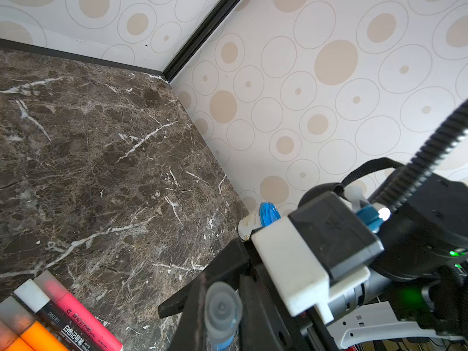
> Taking depth into account, what's the distance between the blue lid at (270, 215) and the translucent pen cap at (10, 311)?
a) 32.9 inches
b) 19.2 inches
b
> Sanity check: how long is the translucent pen cap at (10, 311) really?
a) 1.4 inches
b) 0.8 inches
c) 2.6 inches
a
> How do the translucent pen cap at (10, 311) and the blue lid at (270, 215) compare, which is closer to the camera?
a) the blue lid
b) the translucent pen cap
b
